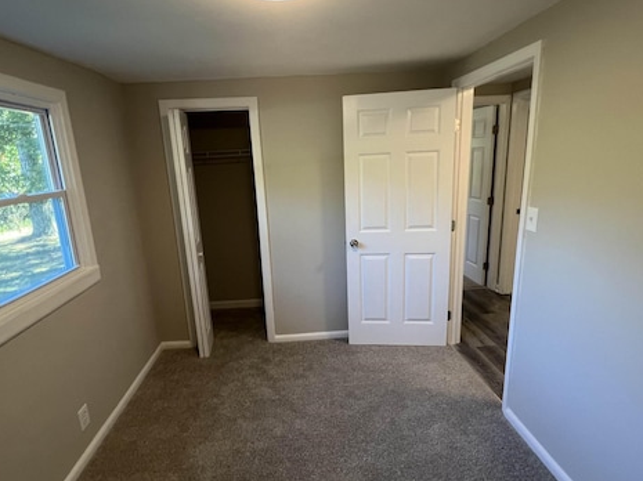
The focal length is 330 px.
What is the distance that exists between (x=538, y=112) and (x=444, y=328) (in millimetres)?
1765

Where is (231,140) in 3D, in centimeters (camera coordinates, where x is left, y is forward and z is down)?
(97, 350, -107)

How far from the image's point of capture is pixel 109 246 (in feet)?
7.19

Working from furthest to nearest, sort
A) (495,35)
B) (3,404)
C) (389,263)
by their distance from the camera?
1. (389,263)
2. (495,35)
3. (3,404)

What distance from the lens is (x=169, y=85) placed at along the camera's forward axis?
97.8 inches

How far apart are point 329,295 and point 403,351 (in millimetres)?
768

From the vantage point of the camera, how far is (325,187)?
2.77 metres

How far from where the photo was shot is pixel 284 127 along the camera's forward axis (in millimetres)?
2630

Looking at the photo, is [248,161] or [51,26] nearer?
[51,26]

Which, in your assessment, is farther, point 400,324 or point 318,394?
point 400,324

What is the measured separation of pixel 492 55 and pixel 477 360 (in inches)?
84.1

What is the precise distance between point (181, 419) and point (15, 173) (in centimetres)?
168

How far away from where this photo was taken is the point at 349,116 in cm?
249

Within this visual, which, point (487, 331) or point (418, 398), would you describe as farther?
point (487, 331)

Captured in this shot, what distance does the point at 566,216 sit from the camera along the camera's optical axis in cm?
156

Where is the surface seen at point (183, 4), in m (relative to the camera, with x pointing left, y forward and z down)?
(0.55, 1.28, -0.93)

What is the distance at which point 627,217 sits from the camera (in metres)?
1.29

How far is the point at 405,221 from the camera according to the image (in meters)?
2.64

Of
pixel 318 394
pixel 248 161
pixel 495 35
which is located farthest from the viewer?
pixel 248 161

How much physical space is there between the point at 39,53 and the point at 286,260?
2.05 meters

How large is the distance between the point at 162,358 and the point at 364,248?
196 centimetres

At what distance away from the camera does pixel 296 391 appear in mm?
2343

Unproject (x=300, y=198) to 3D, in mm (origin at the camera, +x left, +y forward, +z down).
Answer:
(186, 2770, -352)
